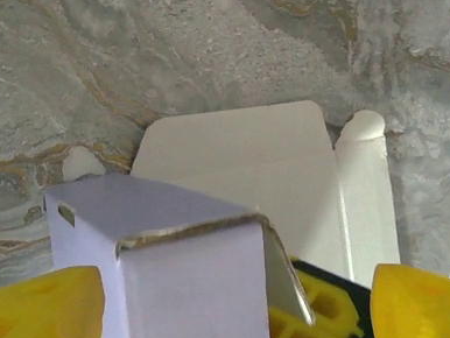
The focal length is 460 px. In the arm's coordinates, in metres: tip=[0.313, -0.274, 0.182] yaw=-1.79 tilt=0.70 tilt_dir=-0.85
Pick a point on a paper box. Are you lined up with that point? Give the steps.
Paper box: at (194, 265)
Going straight down, the gripper lands at: (98, 216)
Offset right in the picture ~ 0.000 m
Offset up in the picture ~ 0.001 m
Picture right, in the arm's axes = (cos(yaw), sin(yaw)) = (cos(-1.79), sin(-1.79)) = (-0.217, -0.976)
Picture up, in the arm's axes = (-sin(yaw), cos(yaw)) = (0.976, -0.217)
Move = offset right * picture right + offset up * picture up = 0.000 * (-0.217, -0.976) + 0.001 * (0.976, -0.217) = (0.001, 0.000) m
New position = tip + move = (0.313, -0.274) + (0.001, 0.000) = (0.314, -0.274) m
Distance to move = sqrt(0.001**2 + 0.000**2) = 0.001 m
Lined up (within 0.02 m)? 0.001 < 0.02, so yes
